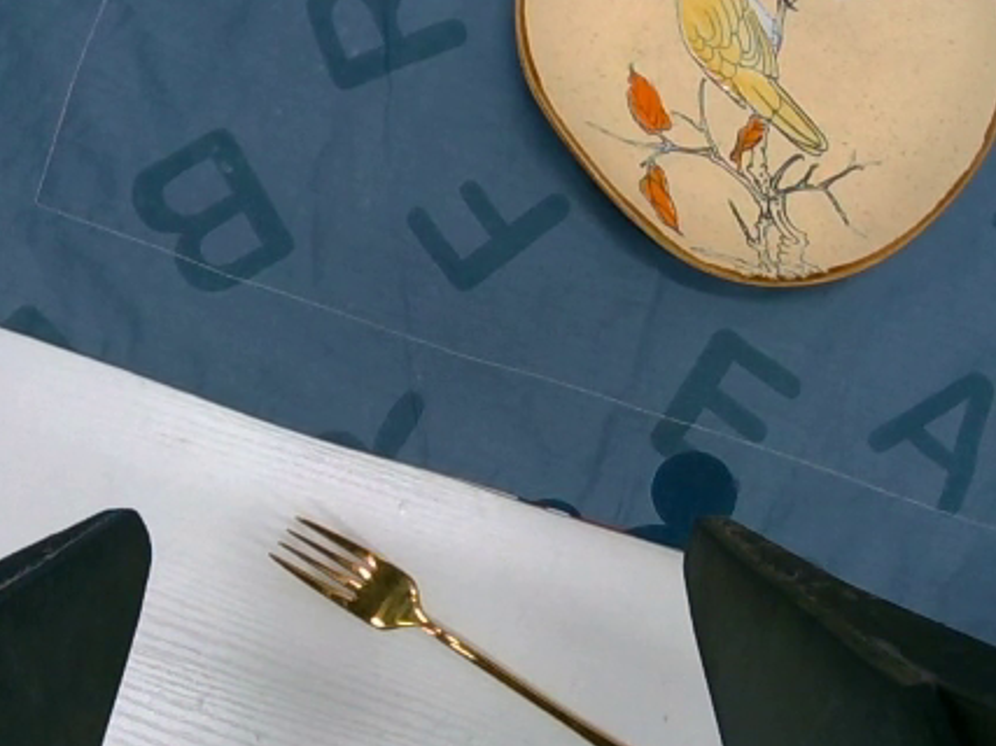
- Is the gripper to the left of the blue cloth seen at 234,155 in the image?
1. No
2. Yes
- 1. No
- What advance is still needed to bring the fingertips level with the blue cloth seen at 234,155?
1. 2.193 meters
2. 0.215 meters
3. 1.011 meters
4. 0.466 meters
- 2. 0.215 meters
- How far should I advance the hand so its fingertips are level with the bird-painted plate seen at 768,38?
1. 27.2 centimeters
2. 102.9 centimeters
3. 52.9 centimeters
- 1. 27.2 centimeters
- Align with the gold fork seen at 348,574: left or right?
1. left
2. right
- 1. left
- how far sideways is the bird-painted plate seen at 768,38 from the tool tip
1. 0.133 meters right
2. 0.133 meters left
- 1. 0.133 meters right
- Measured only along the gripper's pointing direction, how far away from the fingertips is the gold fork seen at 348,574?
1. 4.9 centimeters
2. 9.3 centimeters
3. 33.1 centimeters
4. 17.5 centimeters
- 2. 9.3 centimeters
